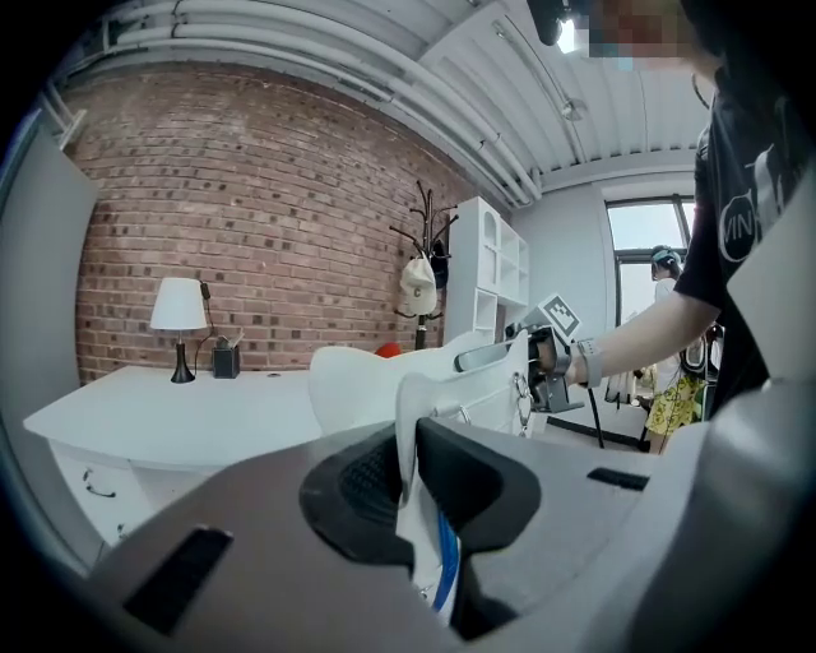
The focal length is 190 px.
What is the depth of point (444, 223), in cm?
139.8
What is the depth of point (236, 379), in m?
0.596
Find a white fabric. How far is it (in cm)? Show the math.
Pixel: (417, 282)
Opposite edges: (410, 261), (429, 312)
Size in the image = √((429 − 410)² + (312 − 261)²) = 54 px
Real size ≈ 26.3 cm
Depth = focal length × real size / size in the image = 190 × 26.3 / 54 = 92.5 cm
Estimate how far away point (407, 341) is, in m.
1.270
